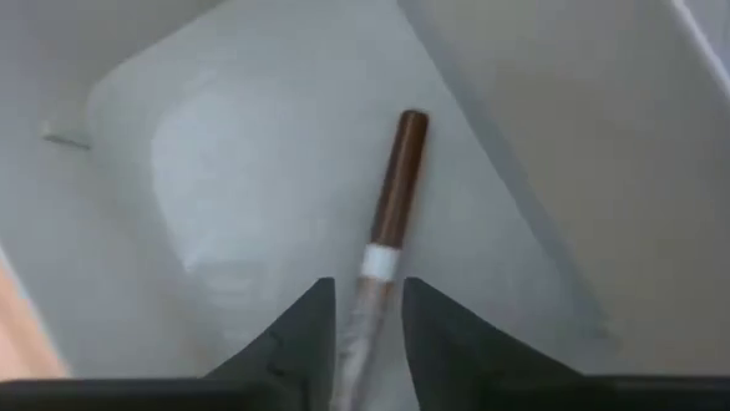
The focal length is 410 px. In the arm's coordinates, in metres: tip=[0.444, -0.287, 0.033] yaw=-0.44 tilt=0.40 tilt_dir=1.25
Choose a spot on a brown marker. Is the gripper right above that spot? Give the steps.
Brown marker: pixel (383, 249)
Going straight down, the gripper lands at: (368, 286)
Offset right in the picture ≈ 0.004 m
Offset up in the picture ≈ 0.012 m
Picture right, in the arm's axes = (cos(yaw), sin(yaw)) = (cos(-0.44), sin(-0.44)) = (0.905, -0.426)
Picture up, in the arm's axes = (-sin(yaw), cos(yaw)) = (0.426, 0.905)
Move = offset right * picture right + offset up * picture up = 0.004 * (0.905, -0.426) + 0.012 * (0.426, 0.905) = (0.009, 0.009) m
New position = tip + move = (0.444, -0.287) + (0.009, 0.009) = (0.453, -0.278) m
Distance to move = sqrt(0.009^2 + 0.009^2) = 0.013 m
Lined up (within 0.02 m)? 0.013 < 0.02, so yes
